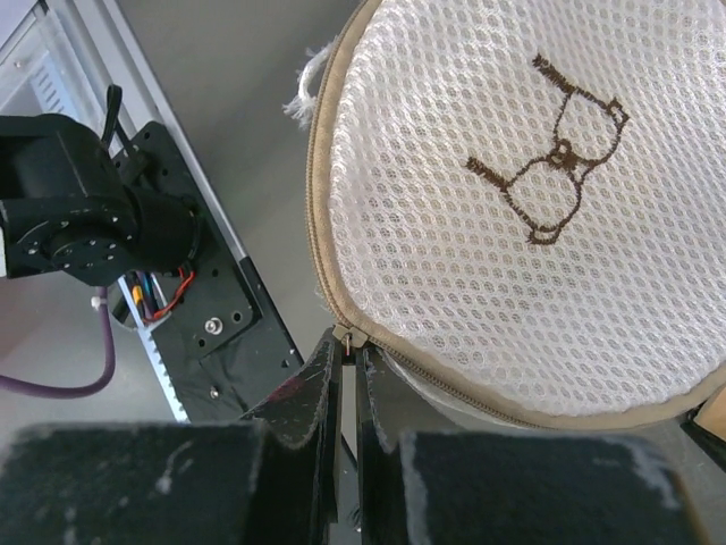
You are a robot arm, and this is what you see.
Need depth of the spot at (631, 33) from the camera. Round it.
Close to 6 in.
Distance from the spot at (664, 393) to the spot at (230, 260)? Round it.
12 in or so.
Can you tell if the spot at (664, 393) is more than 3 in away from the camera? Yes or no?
Yes.
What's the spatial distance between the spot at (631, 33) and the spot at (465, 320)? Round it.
That's roughly 4 in.
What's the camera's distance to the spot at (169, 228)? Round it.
It's 13 in away.
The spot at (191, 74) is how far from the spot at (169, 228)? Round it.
It comes to 6 in.
